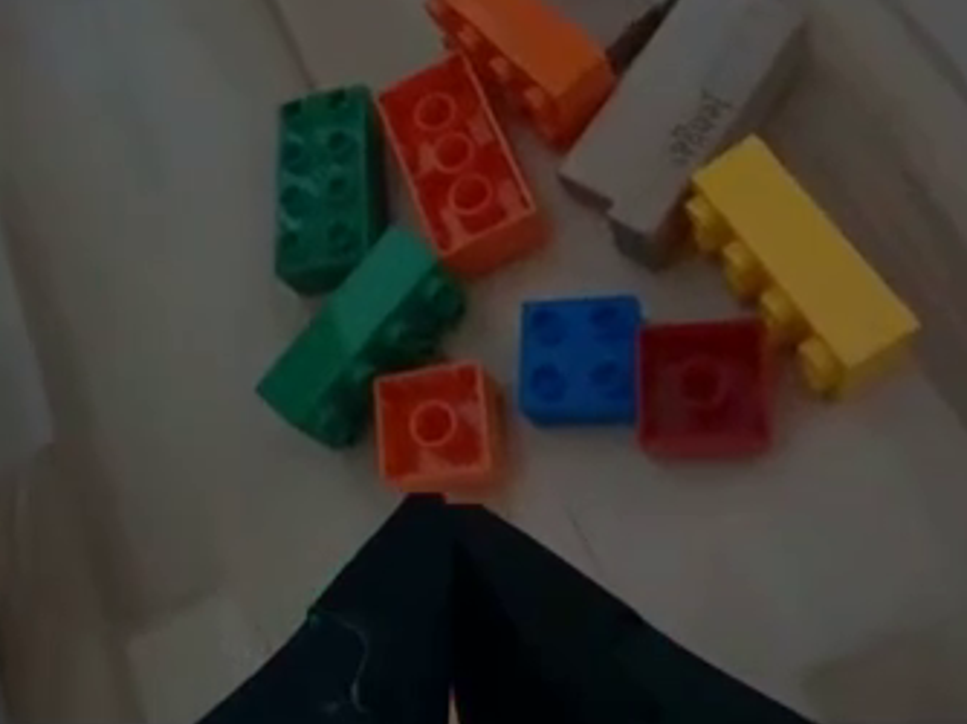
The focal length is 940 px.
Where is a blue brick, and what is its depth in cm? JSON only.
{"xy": [577, 351], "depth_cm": 25.7}
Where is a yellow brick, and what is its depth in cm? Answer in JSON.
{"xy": [797, 267], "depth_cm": 23.0}
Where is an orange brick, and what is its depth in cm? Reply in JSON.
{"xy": [476, 204], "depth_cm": 28.7}
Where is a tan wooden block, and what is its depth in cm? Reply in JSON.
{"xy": [707, 76], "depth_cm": 26.4}
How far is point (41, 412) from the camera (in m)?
0.346
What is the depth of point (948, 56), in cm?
26.2
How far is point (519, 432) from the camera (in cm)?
27.7
